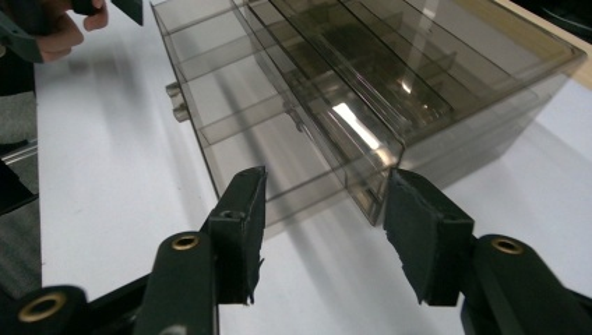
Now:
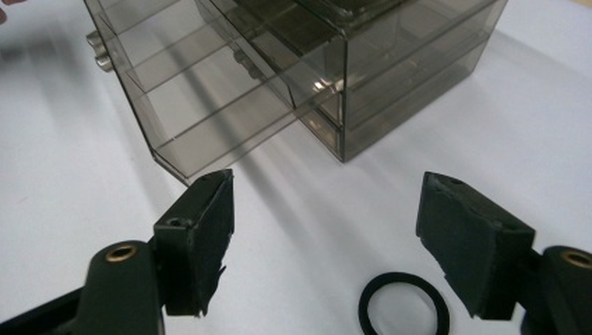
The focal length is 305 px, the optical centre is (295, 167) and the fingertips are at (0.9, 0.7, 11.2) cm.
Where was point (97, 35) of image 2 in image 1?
[176, 86]
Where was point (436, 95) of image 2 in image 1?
[468, 172]
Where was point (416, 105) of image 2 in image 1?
[450, 180]
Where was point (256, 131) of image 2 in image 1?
[309, 203]
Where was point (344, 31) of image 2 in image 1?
[403, 140]
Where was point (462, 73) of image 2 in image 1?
[495, 156]
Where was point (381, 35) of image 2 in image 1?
[434, 141]
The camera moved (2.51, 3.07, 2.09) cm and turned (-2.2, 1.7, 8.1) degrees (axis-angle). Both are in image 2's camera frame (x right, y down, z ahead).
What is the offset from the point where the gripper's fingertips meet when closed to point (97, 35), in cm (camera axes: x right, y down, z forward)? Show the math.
Match in image 1: (176, 86)
Lens distortion: small
Corrected for the turn = (176, 86) rotated by (2.2, -1.7, -8.1) degrees = (153, 91)
Disparity in x = 153 - 97 = 56 px
Pixels from centre = 153 - 295 = -142 px
Depth = (focal length * move right - pixels from centre * move ahead) / disparity = (305 * 2.51 - (-142) * 2.09) / 56 = (765.55 - (-296.78)) / 56 = 1062.33 / 56 = 19.0 cm
Right of the camera ~ -12.6 cm
Down from the camera ~ -8.3 cm
From the fingertips = (right, down, depth) - fingertips = (-12.6, -8.3, 19.0) - (0.9, 0.7, 11.2) = (-13.5, -9.0, 7.8) cm
Would the fingertips close on that exact spot? no
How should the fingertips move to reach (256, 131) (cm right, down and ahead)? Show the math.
Match in image 1: (309, 203)
Lens distortion: small
Corrected for the turn = (309, 203) rotated by (2.2, -1.7, -8.1) degrees = (304, 189)
Disparity in y = 189 - 131 = 58 px
Pixels from centre = 189 - 167 = 22 px
Depth = (focal length * move down - pixels from centre * move ahead) / disparity = (305 * 3.07 - 22 * 2.09) / 58 = (936.35 - 45.98) / 58 = 890.37 / 58 = 15.4 cm
Right of the camera = (x - centre x) * depth / focal length = (256 - 295) * 15.4 / 305 = -2.0 cm
Down from the camera = (y - centre y) * depth / focal length = (131 - 167) * 15.4 / 305 = -1.8 cm
From the fingertips = (right, down, depth) - fingertips = (-2.0, -1.8, 15.4) - (0.9, 0.7, 11.2) = (-2.9, -2.5, 4.2) cm
Would the fingertips close on that exact spot? no
